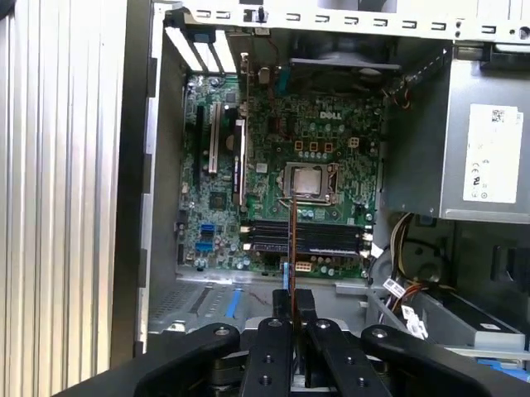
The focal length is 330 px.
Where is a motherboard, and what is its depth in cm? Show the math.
Location: (308, 149)
Edge pixels: (181, 170), (375, 185)
Size in pixels = √((375 - 181)² + (185 - 170)²) = 195 px
Actual size ≈ 24.3 cm
Depth = focal length · actual size / size in pixels = 330 · 24.3 / 195 = 41.1 cm
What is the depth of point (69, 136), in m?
0.426
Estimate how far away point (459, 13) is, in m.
0.409
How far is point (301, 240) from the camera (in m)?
0.395
